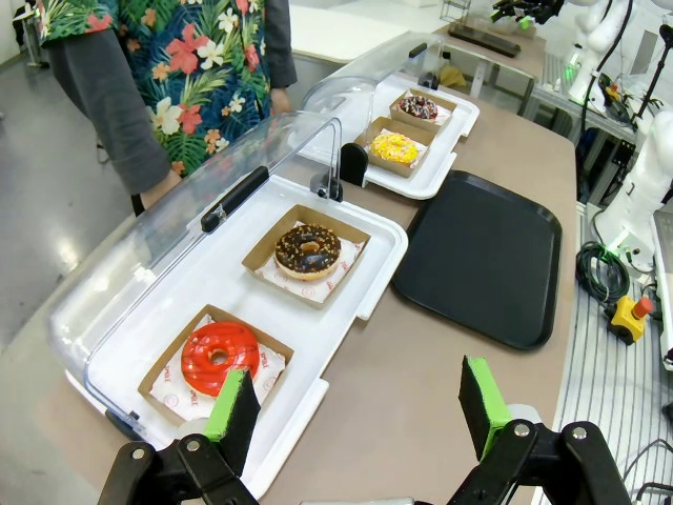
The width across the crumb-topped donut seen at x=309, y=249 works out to 9 cm.
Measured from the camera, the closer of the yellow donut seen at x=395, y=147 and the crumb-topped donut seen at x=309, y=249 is the crumb-topped donut.
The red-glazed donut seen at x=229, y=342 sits 42 cm from the camera.
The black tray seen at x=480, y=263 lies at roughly 59 cm from the camera.
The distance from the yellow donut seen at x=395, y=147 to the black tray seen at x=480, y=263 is 29 cm.
